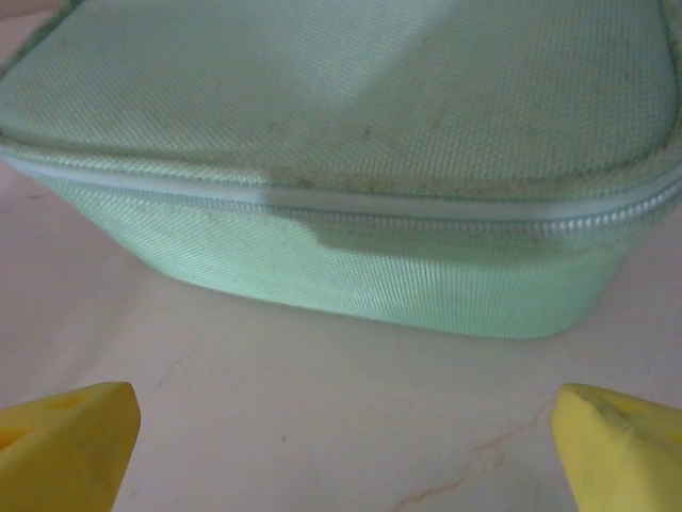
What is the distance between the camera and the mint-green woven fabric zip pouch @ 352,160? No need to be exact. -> 10 cm
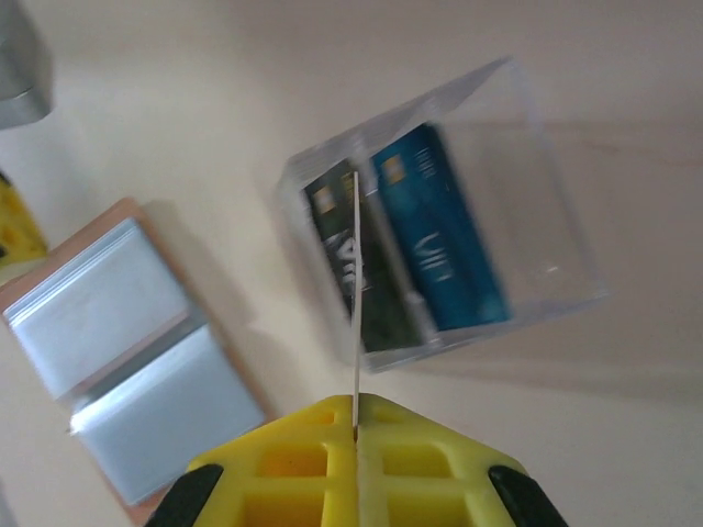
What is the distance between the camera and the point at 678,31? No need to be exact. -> 22 cm
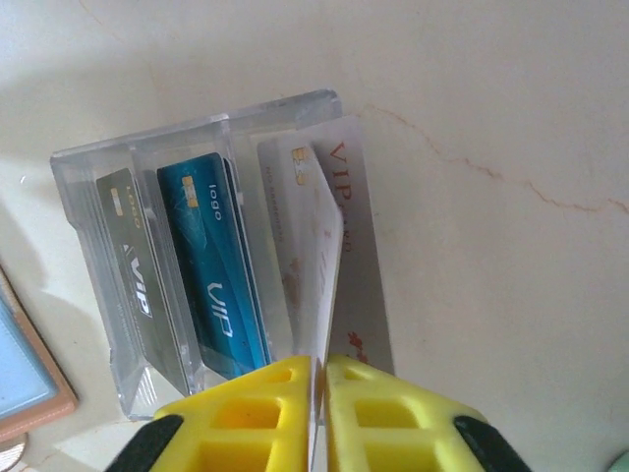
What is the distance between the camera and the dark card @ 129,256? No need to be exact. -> 15 cm
